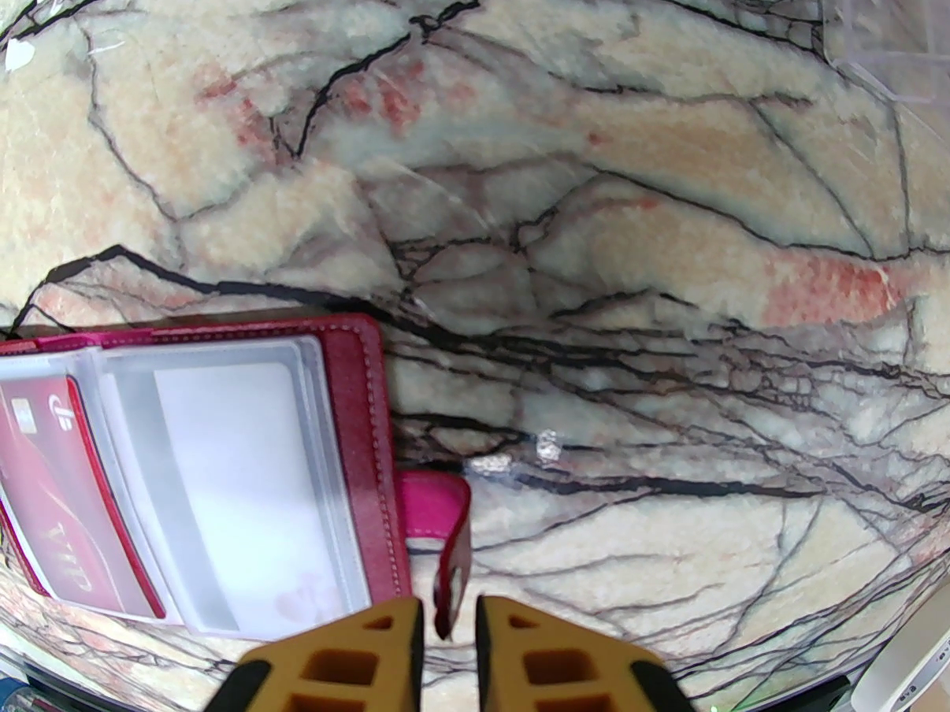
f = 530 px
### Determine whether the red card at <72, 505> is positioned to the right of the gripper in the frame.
No

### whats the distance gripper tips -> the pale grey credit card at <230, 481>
6.5 centimetres

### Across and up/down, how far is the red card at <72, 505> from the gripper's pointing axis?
Left 11.8 centimetres / down 2.2 centimetres

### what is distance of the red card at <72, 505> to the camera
11.9 centimetres

